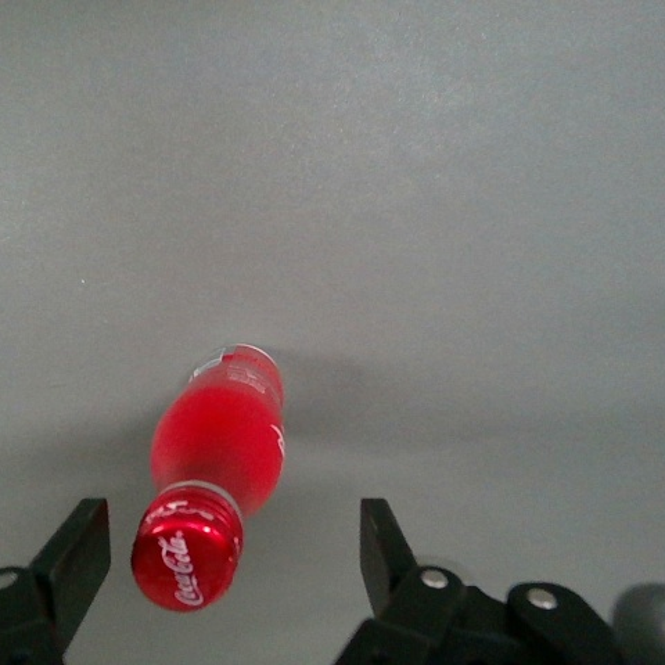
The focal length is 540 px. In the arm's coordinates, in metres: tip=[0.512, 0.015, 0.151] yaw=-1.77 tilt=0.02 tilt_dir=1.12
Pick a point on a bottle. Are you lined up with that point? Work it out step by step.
Bottle: at (215, 456)
Spot straight below the gripper: (227, 516)
Gap right in the picture ≈ -0.004 m
Gap up in the picture ≈ 0.015 m
Picture right, in the arm's axes = (cos(yaw), sin(yaw)) = (cos(-1.77), sin(-1.77)) = (-0.198, -0.980)
Picture up, in the arm's axes = (-sin(yaw), cos(yaw)) = (0.980, -0.198)
Move = gap right × picture right + gap up × picture up = -0.004 × (-0.198, -0.980) + 0.015 × (0.980, -0.198) = (0.015, 0.001) m
New position = tip + move = (0.512, 0.015) + (0.015, 0.001) = (0.527, 0.016) m
Distance to move = √(0.015² + 0.001²) = 0.015 m
Lined up (within 0.02 m)? 0.015 < 0.02, so yes
